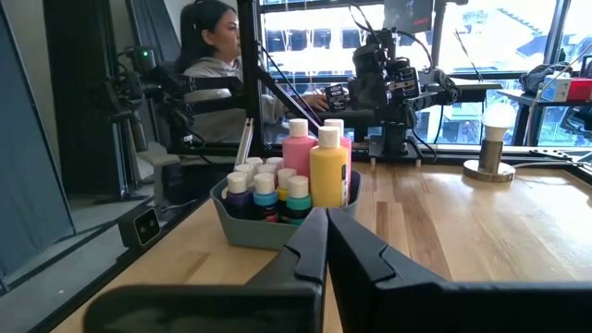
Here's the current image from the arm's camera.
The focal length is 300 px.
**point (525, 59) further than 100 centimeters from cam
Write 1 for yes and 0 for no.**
1

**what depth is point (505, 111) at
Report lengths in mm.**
Close to 594 millimeters.

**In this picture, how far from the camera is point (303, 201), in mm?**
Its depth is about 395 millimeters.

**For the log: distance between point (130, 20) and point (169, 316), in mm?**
It comes to 2731 millimeters.

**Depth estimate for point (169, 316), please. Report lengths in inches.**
Point (169, 316) sits about 1.4 inches away.

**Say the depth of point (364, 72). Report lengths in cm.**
Looks like 56.9 centimeters.

